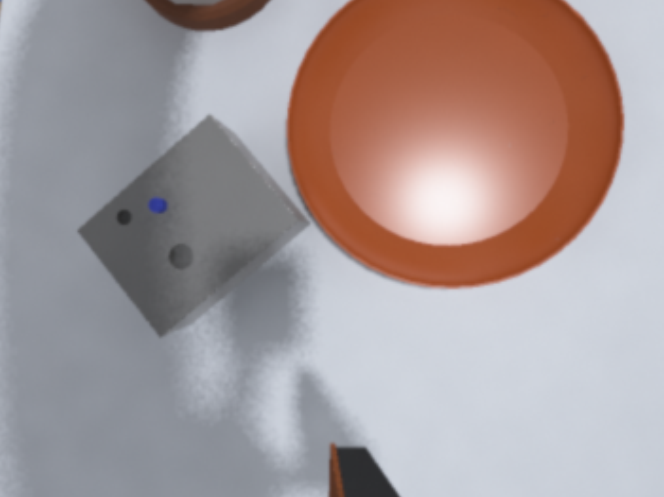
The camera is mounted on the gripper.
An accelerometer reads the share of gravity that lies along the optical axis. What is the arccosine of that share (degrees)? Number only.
4

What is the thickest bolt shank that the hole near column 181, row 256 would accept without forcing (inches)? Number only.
0.5

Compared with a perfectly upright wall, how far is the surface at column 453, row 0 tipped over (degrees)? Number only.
68

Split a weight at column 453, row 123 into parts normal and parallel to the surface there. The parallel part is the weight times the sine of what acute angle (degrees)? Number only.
0

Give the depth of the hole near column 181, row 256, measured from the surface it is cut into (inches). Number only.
0.2

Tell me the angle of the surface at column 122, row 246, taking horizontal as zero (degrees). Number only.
0

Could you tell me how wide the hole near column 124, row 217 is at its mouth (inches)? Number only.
0.3

